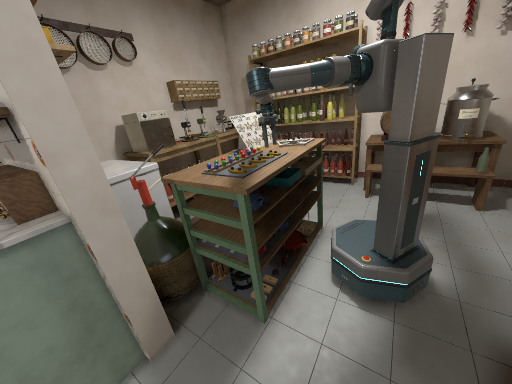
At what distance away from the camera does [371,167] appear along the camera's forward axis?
2360 millimetres

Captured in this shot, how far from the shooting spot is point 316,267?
5.073 feet

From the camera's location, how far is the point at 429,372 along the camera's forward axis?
903mm

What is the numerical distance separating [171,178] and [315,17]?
112.74 inches

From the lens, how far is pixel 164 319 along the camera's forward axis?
3.690 feet

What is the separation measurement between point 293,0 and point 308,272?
3291mm

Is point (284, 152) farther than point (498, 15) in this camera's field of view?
No

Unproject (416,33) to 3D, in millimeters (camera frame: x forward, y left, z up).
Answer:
(2178, -1705, 1684)

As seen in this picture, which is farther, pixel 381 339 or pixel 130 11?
pixel 130 11

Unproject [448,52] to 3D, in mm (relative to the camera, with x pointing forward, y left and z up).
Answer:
(860, -807, 585)

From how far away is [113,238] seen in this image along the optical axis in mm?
869

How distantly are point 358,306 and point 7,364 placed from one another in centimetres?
154.6

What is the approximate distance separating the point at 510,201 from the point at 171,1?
14.436 ft

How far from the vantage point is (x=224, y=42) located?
11.198 ft

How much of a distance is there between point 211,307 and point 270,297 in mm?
399

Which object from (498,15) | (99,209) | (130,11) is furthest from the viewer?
(130,11)

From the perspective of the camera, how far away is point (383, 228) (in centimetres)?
114.7

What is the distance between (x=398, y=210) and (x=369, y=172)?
143.3 cm

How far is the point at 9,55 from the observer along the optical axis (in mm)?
590

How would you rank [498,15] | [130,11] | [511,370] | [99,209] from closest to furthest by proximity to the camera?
[99,209], [511,370], [498,15], [130,11]

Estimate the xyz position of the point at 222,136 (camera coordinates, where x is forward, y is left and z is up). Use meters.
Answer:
(2.840, 0.464, 0.769)

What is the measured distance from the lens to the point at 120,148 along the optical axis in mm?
2322

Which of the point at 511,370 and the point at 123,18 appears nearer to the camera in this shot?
the point at 511,370
